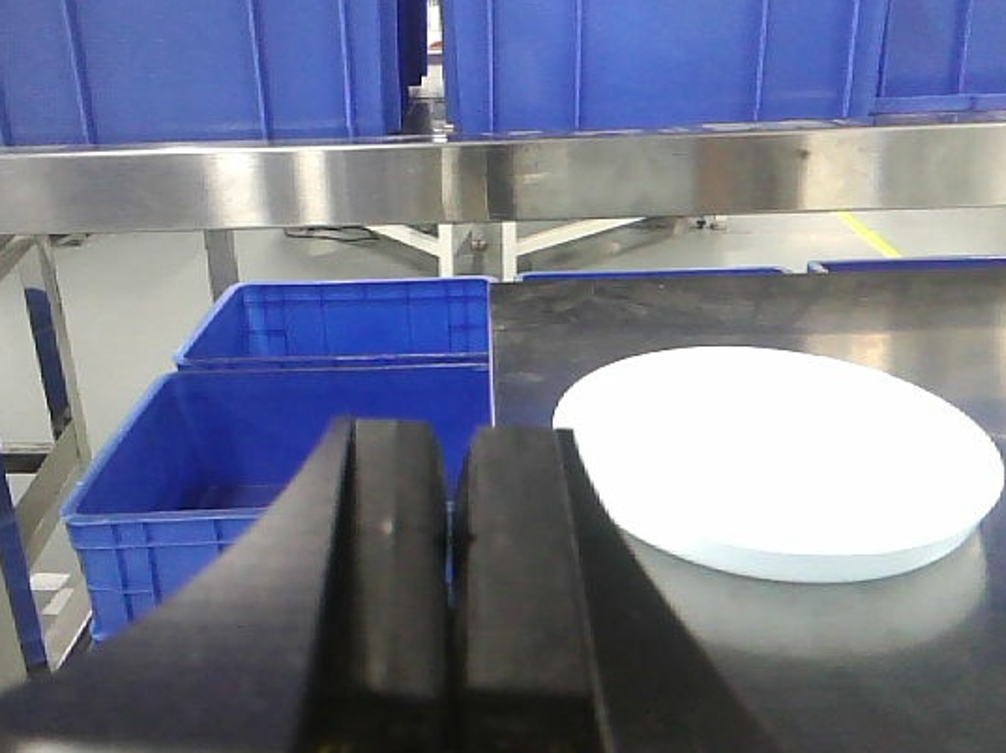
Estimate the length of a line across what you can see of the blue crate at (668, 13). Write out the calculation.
Actual size ≈ 32.1 cm
Edges: (444, 26), (887, 2)
Apparent size = sqrt((887 - 444)^2 + (26 - 2)^2) = 444 px
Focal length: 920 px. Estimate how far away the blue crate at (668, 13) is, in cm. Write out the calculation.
Distance = focal length * actual size / apparent size = 920 * 32.1 / 444 = 66.5 cm
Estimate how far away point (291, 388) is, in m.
1.161
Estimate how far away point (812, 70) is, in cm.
68.6
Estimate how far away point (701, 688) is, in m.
0.071
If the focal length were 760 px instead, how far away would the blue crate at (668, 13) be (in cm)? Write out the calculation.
Distance = focal length * actual size / apparent size = 760 * 32.1 / 444 = 54.9 cm
